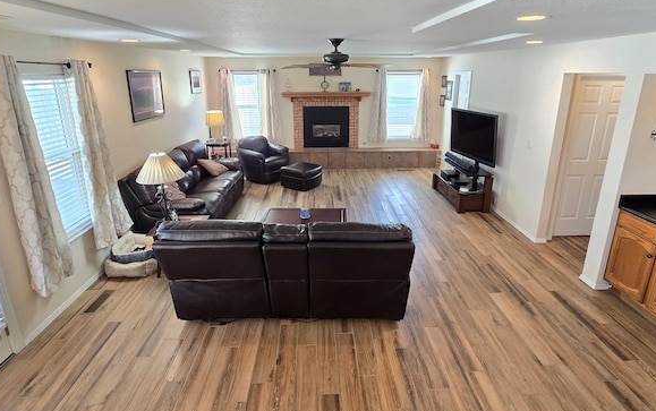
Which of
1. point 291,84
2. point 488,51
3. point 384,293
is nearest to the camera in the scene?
point 384,293

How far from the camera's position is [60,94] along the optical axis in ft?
11.9

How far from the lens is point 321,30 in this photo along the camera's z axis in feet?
9.68

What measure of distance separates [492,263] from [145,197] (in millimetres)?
4293

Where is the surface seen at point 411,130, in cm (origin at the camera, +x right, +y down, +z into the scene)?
(200, -178, 911)

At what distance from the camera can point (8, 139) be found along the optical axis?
9.44 ft

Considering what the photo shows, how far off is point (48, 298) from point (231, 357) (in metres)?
1.80

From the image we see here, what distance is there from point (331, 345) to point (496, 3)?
2.59 metres

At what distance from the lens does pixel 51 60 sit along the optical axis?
3.51 metres

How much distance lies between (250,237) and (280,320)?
91 cm

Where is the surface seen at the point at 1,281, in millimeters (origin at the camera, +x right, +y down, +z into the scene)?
(-2450, 572, 2915)

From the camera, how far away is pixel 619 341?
3.11 meters

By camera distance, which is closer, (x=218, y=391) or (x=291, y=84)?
(x=218, y=391)

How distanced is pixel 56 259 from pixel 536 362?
400 cm

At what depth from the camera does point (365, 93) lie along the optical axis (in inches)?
342

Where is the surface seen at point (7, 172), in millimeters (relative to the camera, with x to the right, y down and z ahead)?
(-2405, -245, 2925)

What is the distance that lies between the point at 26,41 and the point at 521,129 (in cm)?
559

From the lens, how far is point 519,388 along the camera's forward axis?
8.73ft

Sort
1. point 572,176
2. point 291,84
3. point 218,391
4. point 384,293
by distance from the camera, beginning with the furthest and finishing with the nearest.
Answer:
point 291,84, point 572,176, point 384,293, point 218,391

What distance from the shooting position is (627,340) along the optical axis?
3123 millimetres

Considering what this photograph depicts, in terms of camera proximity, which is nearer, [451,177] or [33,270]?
[33,270]

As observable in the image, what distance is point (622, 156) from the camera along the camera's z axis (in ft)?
11.8

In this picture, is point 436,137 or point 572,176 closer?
point 572,176
